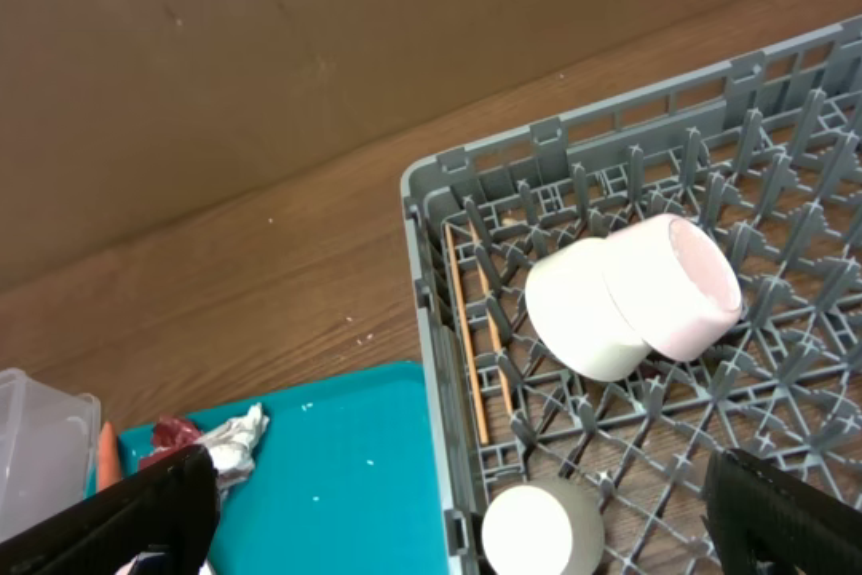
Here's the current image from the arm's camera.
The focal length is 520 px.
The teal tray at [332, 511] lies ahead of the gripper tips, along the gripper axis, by 27.7 cm.
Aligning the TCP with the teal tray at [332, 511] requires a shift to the left.
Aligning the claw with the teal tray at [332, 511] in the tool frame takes 12.2 cm left and 32.1 cm down.
